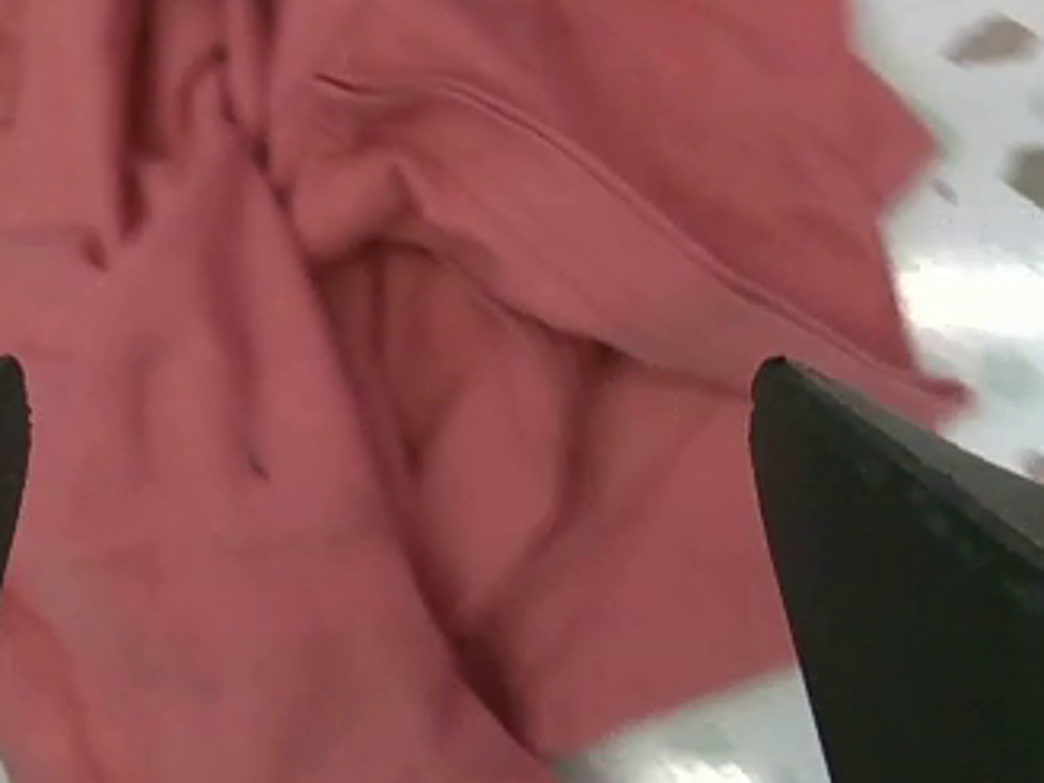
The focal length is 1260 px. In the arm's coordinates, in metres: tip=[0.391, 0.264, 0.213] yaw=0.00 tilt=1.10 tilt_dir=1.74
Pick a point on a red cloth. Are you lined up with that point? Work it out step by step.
Red cloth: pixel (396, 160)
Going straight down, the gripper lands at: (612, 447)
Error right in the image ≈ -0.046 m
Error up in the image ≈ 0.069 m
Image right, in the arm's axes = (cos(yaw), sin(yaw)) = (cos(0.00), sin(0.00)) = (1.000, 0.000)
Image up, in the arm's axes = (-sin(yaw), cos(yaw)) = (0.000, 1.000)
Move = error right · image right + error up · image up = -0.046 · (1.000, 0.000) + 0.069 · (0.000, 1.000) = (-0.046, 0.069) m
New position = tip + move = (0.391, 0.264) + (-0.046, 0.069) = (0.345, 0.333) m
Length of the move = √((-0.046)² + 0.069²) = 0.083 m
Lined up (within 0.02 m)? 0.083 ≥ 0.02, so no
